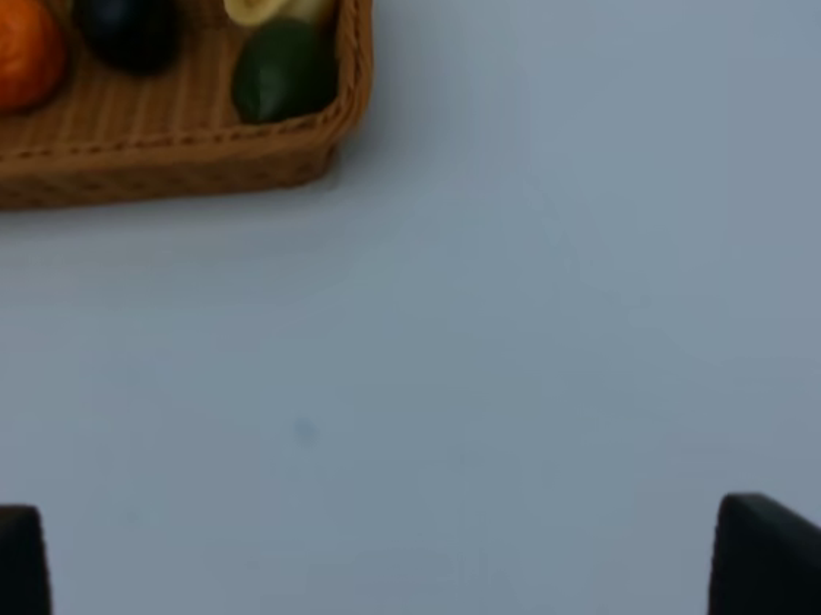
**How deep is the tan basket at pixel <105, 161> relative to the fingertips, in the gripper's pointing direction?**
Around 35.5 cm forward.

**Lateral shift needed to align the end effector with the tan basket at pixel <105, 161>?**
Roughly 13.0 cm left.

